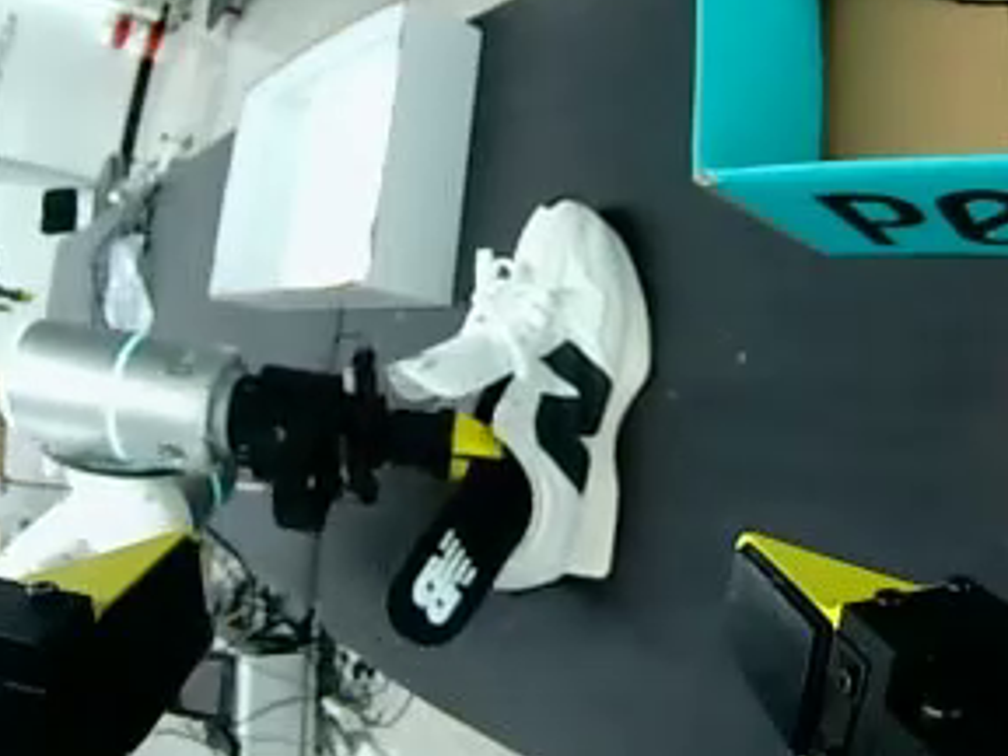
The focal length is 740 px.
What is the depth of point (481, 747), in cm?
156.8
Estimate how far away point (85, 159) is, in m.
4.485
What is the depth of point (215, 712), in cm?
185.0
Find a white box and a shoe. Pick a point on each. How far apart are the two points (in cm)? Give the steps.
White box: pixel (344, 187), depth ≈ 88.9 cm
Shoe: pixel (554, 334), depth ≈ 51.2 cm
Difference in the image plane ≈ 26.2 cm
Depth difference = 88.9 - 51.2 = 37.7 cm
Distance = √(difference in the image plane² + depth difference²) = √(26.2² + 37.7²) = 45.9 cm
